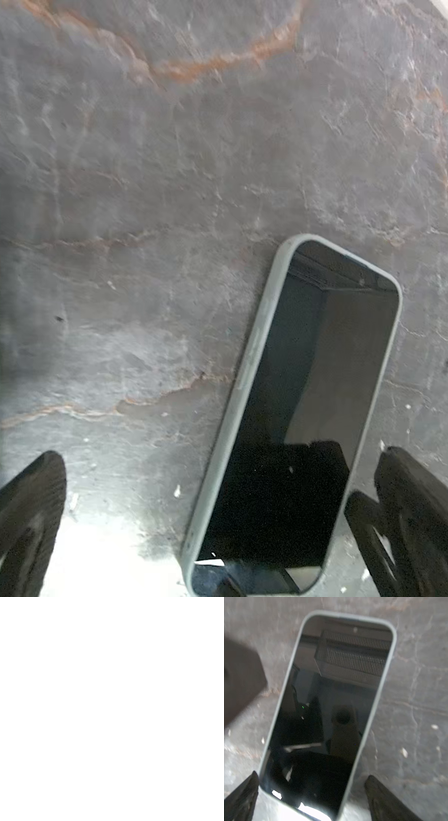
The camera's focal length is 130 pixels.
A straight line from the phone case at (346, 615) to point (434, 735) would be 11 centimeters long.
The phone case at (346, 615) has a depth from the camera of 11 centimeters.
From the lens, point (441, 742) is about 10 centimeters away.
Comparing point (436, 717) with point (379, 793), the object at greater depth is point (436, 717).
